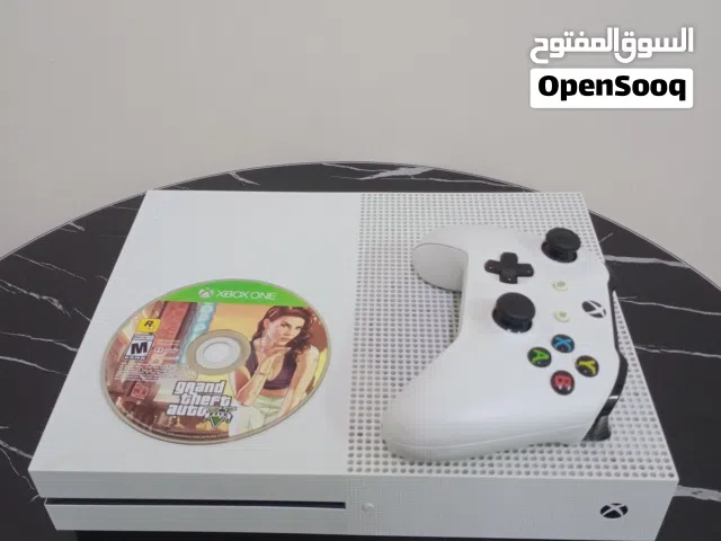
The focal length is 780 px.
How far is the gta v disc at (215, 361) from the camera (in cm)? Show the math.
Opposite edges: (104, 360), (328, 360)
True size ≈ 11.9 cm
Size in the image = 328 − 104 = 224 px
Depth = focal length × true size / size in the image = 780 × 11.9 / 224 = 41.4 cm
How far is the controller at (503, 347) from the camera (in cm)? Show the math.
Opposite edges: (388, 404), (615, 404)
True size ≈ 11.3 cm
Size in the image = 615 − 388 = 227 px
Depth = focal length × true size / size in the image = 780 × 11.3 / 227 = 38.8 cm
